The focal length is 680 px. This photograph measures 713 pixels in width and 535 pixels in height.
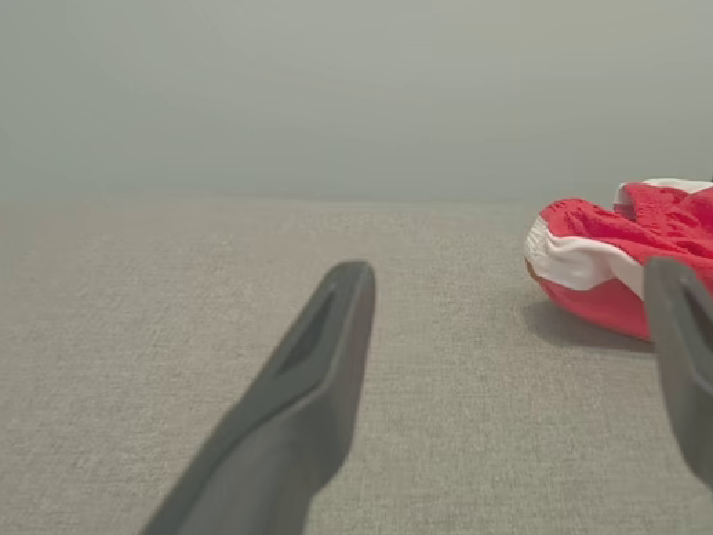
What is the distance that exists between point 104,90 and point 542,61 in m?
0.430

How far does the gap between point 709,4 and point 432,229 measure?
0.427m

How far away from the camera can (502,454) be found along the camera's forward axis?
0.268 metres

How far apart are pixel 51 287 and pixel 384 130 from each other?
15.92 inches

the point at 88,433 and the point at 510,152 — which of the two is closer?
the point at 88,433

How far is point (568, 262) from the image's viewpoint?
0.291 m

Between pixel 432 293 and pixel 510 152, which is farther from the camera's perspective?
pixel 510 152

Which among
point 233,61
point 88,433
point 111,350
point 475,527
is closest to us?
point 475,527

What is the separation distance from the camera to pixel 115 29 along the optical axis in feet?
2.254

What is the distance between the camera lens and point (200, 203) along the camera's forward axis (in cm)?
47.8

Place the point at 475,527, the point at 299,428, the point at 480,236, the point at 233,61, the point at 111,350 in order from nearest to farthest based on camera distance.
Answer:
the point at 299,428, the point at 475,527, the point at 111,350, the point at 480,236, the point at 233,61

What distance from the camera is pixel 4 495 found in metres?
0.278

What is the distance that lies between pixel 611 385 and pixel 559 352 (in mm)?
30

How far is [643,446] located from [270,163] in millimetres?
560

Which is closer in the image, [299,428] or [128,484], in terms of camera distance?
[299,428]

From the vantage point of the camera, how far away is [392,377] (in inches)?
12.16

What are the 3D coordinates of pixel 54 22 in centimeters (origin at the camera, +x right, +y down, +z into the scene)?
(-27.7, -22.9, 68.9)

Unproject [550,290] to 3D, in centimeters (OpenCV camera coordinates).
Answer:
(8.6, 1.1, 30.4)

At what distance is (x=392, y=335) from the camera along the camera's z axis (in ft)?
1.093

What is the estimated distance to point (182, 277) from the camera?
39.2cm

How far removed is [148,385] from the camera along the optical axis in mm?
319

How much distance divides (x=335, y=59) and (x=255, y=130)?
0.113m

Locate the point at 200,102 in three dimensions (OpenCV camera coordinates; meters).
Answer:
(-0.153, -0.165, 0.724)
